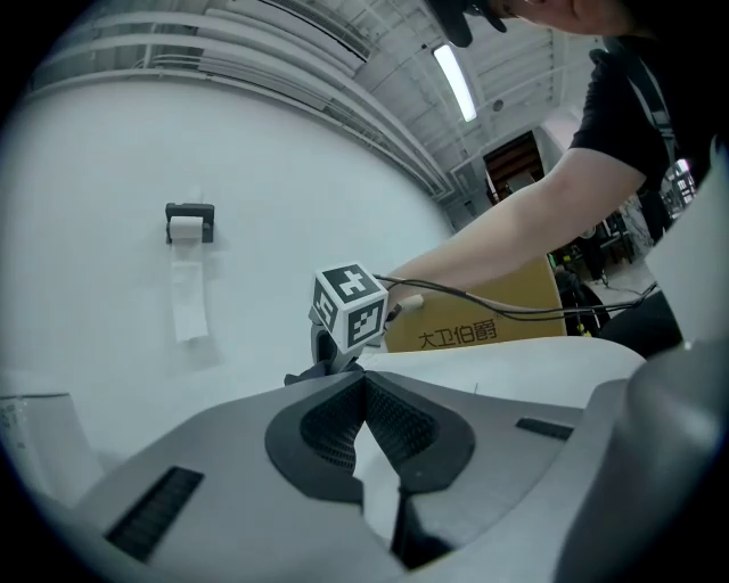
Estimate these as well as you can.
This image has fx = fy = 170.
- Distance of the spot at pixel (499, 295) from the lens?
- 0.536 m
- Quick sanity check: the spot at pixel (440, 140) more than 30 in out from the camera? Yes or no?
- yes
